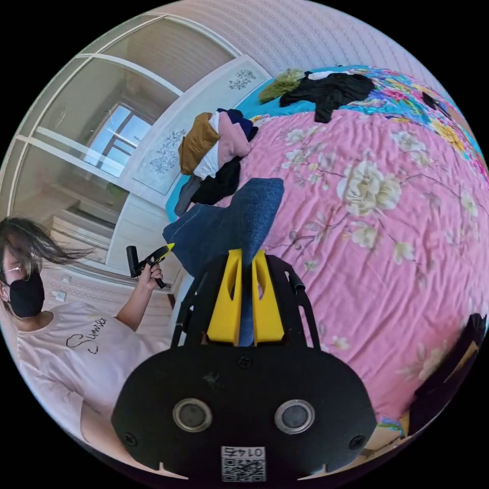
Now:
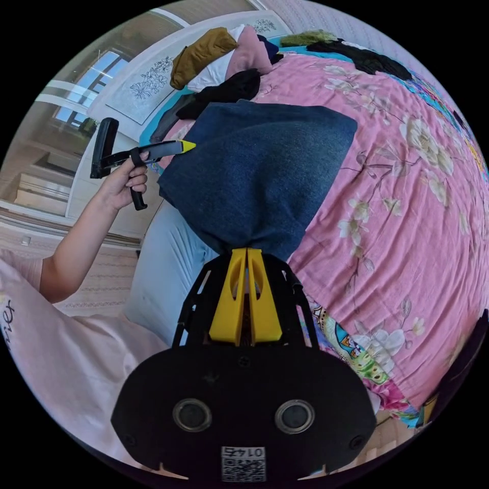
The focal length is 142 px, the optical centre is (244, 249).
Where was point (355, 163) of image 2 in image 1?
[288, 240]
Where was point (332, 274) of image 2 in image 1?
hidden
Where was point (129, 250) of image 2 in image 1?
[162, 293]
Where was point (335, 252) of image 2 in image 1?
hidden
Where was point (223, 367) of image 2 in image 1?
on the gripper
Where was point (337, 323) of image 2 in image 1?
hidden
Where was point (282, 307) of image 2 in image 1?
on the gripper
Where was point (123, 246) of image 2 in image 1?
[157, 290]
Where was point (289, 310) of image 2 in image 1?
on the gripper
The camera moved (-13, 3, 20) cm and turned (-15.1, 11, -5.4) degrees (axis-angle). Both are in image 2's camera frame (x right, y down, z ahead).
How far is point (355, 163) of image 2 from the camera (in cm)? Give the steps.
Same point in image 1: (288, 240)
Lens distortion: too large to triangulate
Estimated depth ≈ 16.2 cm
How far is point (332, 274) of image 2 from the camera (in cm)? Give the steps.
Same point in image 1: hidden, so can't triangulate
Estimated depth ≈ 17.2 cm
